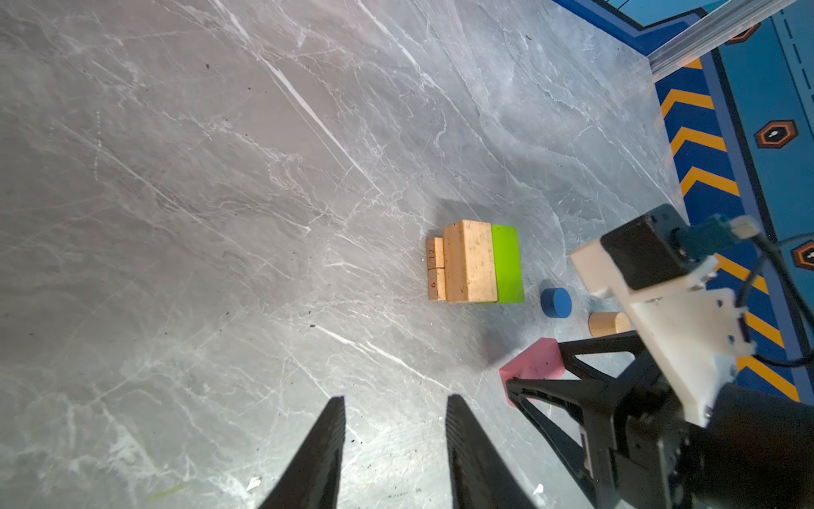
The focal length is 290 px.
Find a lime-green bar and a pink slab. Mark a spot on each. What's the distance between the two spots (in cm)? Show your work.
Lime-green bar: pixel (504, 234), depth ≈ 24.1 cm
Pink slab: pixel (538, 363), depth ≈ 23.7 cm
Gap in the image plane ≈ 10.4 cm
Depth gap = 24.1 − 23.7 = 0.4 cm
Straight-line distance = √(gap in the image plane² + depth gap²) = √(10.4² + 0.4²) = 10.4 cm
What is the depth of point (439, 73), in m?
0.304
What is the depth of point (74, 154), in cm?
16.3
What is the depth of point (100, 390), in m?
0.151
